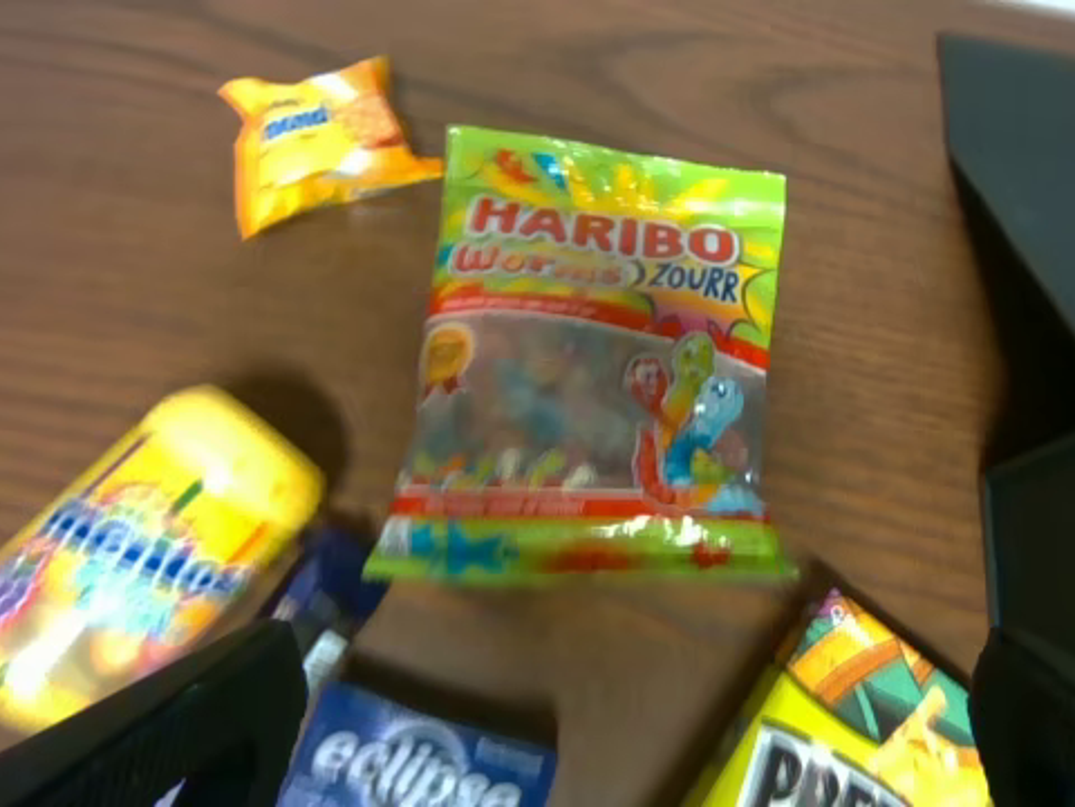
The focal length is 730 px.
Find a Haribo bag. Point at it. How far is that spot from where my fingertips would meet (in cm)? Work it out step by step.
Where the fingertips would meet: at (625, 662), depth ≈ 9.5 cm
Haribo bag: at (585, 469), depth ≈ 25.3 cm
Ahead = object depth - fingertip depth = 25.3 - 9.5 = 15.8 cm
Right of the fingertips ≈ -1.5 cm
Down from the fingertips ≈ -1.1 cm
Distance = √(ahead² + right² + down²) = √(15.8² + (-1.5)² + (-1.1)²) = 15.9 cm
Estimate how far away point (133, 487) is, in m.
0.200
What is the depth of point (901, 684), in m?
0.242
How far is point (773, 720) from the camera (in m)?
0.231
